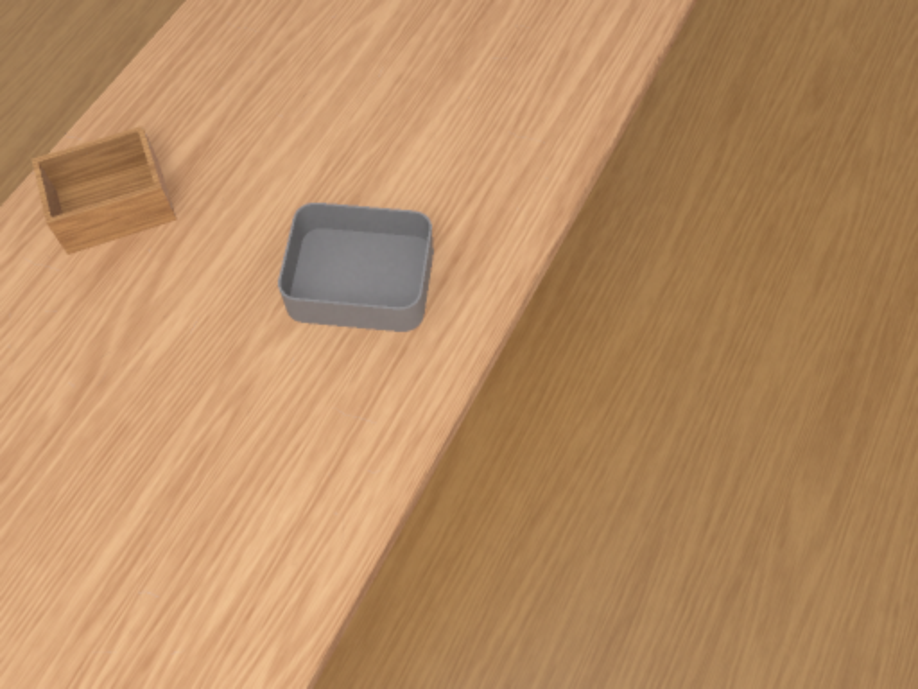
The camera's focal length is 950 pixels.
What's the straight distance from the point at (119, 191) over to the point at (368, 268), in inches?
12 in.
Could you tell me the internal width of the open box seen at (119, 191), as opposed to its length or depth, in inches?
3 in.
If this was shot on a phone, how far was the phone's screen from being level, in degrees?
28°.
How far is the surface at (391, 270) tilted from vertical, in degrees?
90°.
